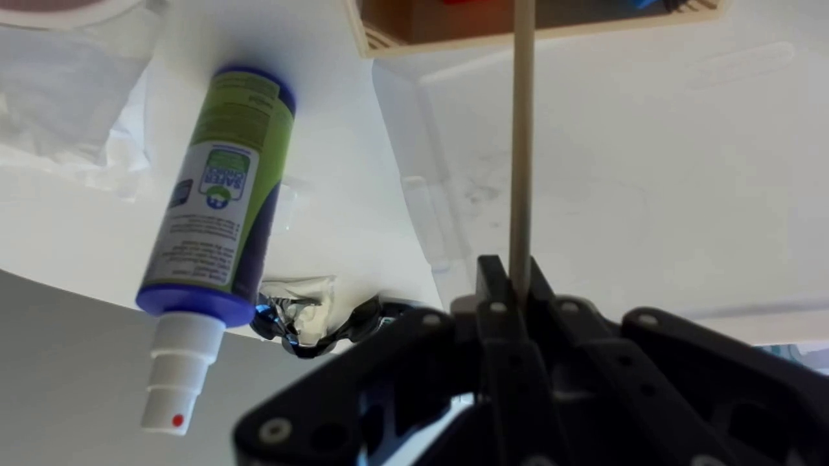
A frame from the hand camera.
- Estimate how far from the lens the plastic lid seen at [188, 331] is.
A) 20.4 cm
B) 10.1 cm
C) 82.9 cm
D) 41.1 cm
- A) 20.4 cm
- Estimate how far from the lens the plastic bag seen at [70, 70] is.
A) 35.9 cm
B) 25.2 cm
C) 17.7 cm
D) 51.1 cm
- B) 25.2 cm
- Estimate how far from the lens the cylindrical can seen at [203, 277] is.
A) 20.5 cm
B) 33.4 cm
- A) 20.5 cm
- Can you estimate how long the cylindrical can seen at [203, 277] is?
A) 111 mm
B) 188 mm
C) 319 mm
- B) 188 mm
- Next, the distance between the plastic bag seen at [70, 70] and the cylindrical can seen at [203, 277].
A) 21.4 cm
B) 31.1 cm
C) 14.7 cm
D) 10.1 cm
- C) 14.7 cm
